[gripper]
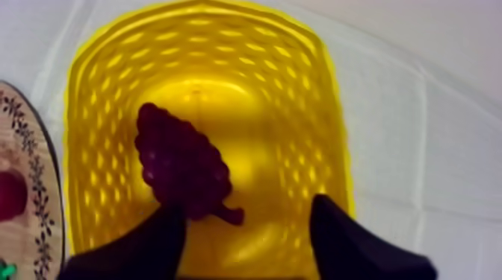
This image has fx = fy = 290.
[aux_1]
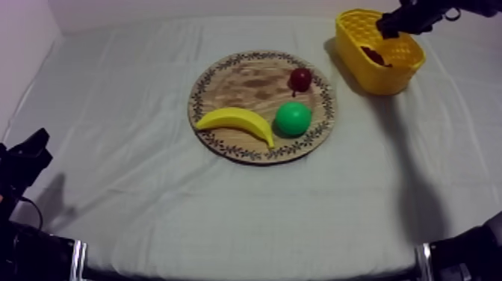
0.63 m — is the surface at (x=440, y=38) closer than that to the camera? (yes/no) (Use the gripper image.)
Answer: Yes
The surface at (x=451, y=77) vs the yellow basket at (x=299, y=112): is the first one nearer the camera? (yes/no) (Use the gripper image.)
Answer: No
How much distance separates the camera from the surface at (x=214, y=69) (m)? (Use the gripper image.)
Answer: 0.263
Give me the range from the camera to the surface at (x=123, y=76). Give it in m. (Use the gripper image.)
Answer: 0.212
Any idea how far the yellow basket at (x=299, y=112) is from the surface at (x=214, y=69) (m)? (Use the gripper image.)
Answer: 0.090
